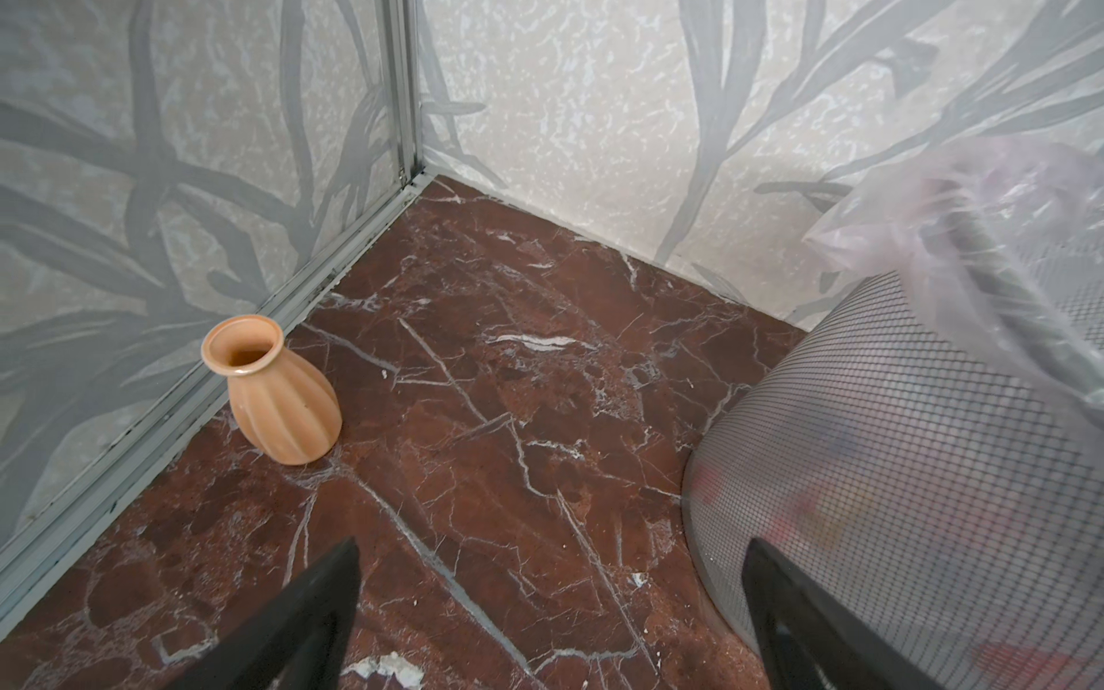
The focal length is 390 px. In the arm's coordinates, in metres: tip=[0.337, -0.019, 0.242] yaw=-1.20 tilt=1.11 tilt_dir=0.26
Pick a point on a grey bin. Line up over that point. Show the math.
Grey bin: pixel (866, 447)
Spot straight below the gripper: (471, 621)
Offset right in the image ≈ 0.169 m
Offset up in the image ≈ 0.059 m
Image right, in the arm's axes = (cos(yaw), sin(yaw)) = (cos(-1.20), sin(-1.20)) = (0.362, -0.932)
Image up, in the arm's axes = (-sin(yaw), cos(yaw)) = (0.932, 0.362)
Move = offset right × image right + offset up × image up = 0.169 × (0.362, -0.932) + 0.059 × (0.932, 0.362) = (0.116, -0.136) m
New position = tip + move = (0.337, -0.019) + (0.116, -0.136) = (0.453, -0.155) m
Distance to move = √(0.116² + (-0.136)²) = 0.179 m
Lined up before the move (within 0.02 m)? 0.179 ≥ 0.02, so no
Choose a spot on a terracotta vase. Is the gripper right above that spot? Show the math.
Terracotta vase: pixel (280, 400)
Spot straight below the gripper: (471, 621)
Offset right in the image ≈ -0.137 m
Offset up in the image ≈ 0.104 m
Image right, in the arm's axes = (cos(yaw), sin(yaw)) = (cos(-1.20), sin(-1.20)) = (0.362, -0.932)
Image up, in the arm's axes = (-sin(yaw), cos(yaw)) = (0.932, 0.362)
Move = offset right × image right + offset up × image up = -0.137 × (0.362, -0.932) + 0.104 × (0.932, 0.362) = (0.047, 0.165) m
New position = tip + move = (0.337, -0.019) + (0.047, 0.165) = (0.384, 0.146) m
Distance to move = √(0.047² + 0.165²) = 0.172 m
Lined up (within 0.02 m)? 0.172 ≥ 0.02, so no
